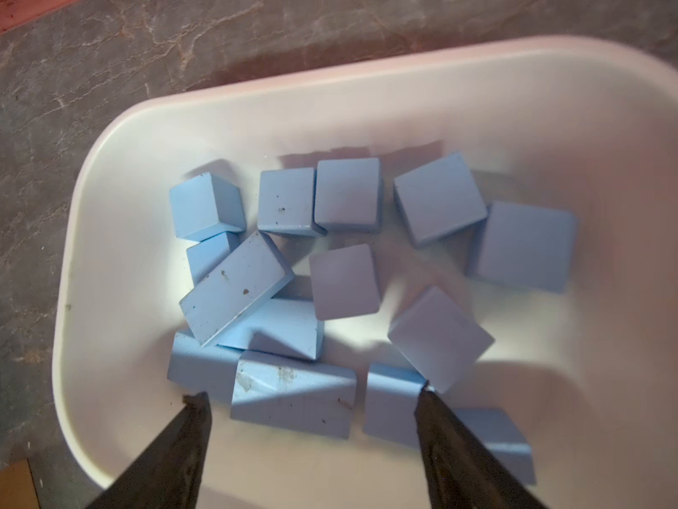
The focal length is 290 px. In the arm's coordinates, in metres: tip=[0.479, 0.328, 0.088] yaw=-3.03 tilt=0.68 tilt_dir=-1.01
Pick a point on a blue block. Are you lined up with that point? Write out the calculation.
Blue block: at (290, 395)
Where the gripper would land if lowered straight down: (345, 372)
Offset right in the picture ≈ -0.025 m
Offset up in the picture ≈ -0.010 m
Picture right, in the arm's axes = (cos(yaw), sin(yaw)) = (cos(-3.03), sin(-3.03)) = (-0.994, -0.111)
Picture up, in the arm's axes = (-sin(yaw), cos(yaw)) = (0.111, -0.994)
Move = offset right × picture right + offset up × picture up = -0.025 × (-0.994, -0.111) + (-0.010) × (0.111, -0.994) = (0.024, 0.013) m
Goal = tip + move = (0.479, 0.328) + (0.024, 0.013) = (0.503, 0.341) m
Length of the move = √(0.024² + 0.013²) = 0.027 m
Lined up (within 0.02 m)? 0.027 ≥ 0.02, so no
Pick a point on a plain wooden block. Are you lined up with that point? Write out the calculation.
Plain wooden block: at (434, 333)
Where the gripper would land if lowered straight down: (345, 372)
Offset right in the picture ≈ 0.042 m
Offset up in the picture ≈ 0.021 m
Picture right, in the arm's axes = (cos(yaw), sin(yaw)) = (cos(-3.03), sin(-3.03)) = (-0.994, -0.111)
Picture up, in the arm's axes = (-sin(yaw), cos(yaw)) = (0.111, -0.994)
Move = offset right × picture right + offset up × picture up = 0.042 × (-0.994, -0.111) + 0.021 × (0.111, -0.994) = (-0.039, -0.026) m
Goal = tip + move = (0.479, 0.328) + (-0.039, -0.026) = (0.440, 0.302) m
Length of the move = √((-0.039)² + (-0.026)²) = 0.047 m
Lined up (within 0.02 m)? 0.047 ≥ 0.02, so no
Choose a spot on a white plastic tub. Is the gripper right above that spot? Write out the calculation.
White plastic tub: at (582, 128)
Where the gripper would land if lowered straight down: (345, 372)
Offset right in the picture ≈ 0.092 m
Offset up in the picture ≈ 0.091 m
Picture right, in the arm's axes = (cos(yaw), sin(yaw)) = (cos(-3.03), sin(-3.03)) = (-0.994, -0.111)
Picture up, in the arm's axes = (-sin(yaw), cos(yaw)) = (0.111, -0.994)
Move = offset right × picture right + offset up × picture up = 0.092 × (-0.994, -0.111) + 0.091 × (0.111, -0.994) = (-0.081, -0.101) m
Goal = tip + move = (0.479, 0.328) + (-0.081, -0.101) = (0.398, 0.227) m
Length of the move = √((-0.081)² + (-0.101)²) = 0.129 m
Lined up (within 0.02 m)? 0.129 ≥ 0.02, so no
